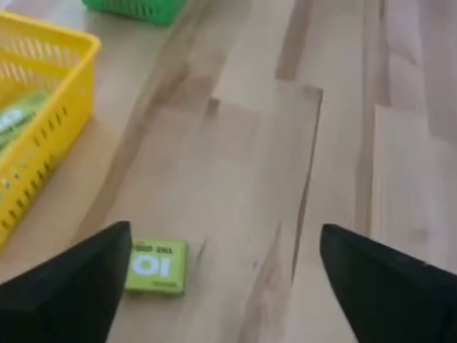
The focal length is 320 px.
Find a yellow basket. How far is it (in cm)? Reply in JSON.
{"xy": [66, 59], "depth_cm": 21.8}
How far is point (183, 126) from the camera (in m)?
0.244
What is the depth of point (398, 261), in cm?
7.5
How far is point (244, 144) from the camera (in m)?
0.238
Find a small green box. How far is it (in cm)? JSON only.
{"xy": [157, 267], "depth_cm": 17.2}
